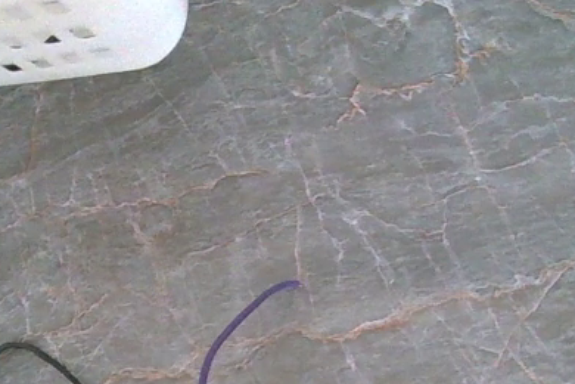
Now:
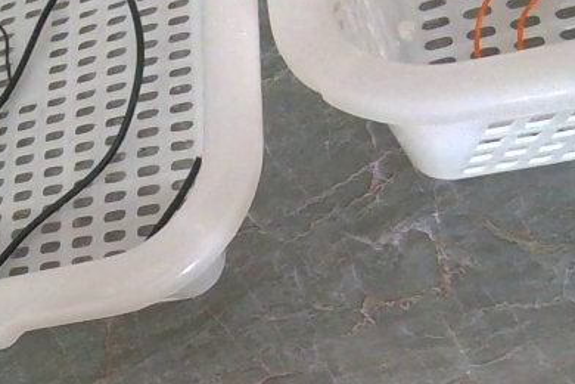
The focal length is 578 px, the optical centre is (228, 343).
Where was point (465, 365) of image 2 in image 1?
[474, 170]
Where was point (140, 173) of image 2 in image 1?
out of view
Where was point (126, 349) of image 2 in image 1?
[54, 138]
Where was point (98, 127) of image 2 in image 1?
out of view
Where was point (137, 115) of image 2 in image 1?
out of view
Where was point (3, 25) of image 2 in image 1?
out of view
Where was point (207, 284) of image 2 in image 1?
[159, 51]
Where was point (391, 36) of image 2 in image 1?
out of view
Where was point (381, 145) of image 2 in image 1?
out of view
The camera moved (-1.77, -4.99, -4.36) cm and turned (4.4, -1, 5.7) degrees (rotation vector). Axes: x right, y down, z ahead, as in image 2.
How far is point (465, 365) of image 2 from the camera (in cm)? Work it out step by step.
Match in image 1: (474, 170)
Lens distortion: small
With the camera's turn undone = (474, 170) rotated by (-4.4, 1, -5.7) degrees = (465, 193)
Shift in y = 193 − 365 = -172 px
Pixels from centre = 193 − 343 = -150 px
Depth = (focal length × move down − pixels from centre × move ahead) ÷ shift = (578 × (-4.99) − (-150) × (-4.36)) ÷ (-172) = (-2884.22 − 654) ÷ (-172) = -3538.22 ÷ (-172) = 20.6 cm
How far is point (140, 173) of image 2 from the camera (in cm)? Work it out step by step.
Match in image 1: out of view, so can't triangulate
Depth by eye ≈ 25.2 cm
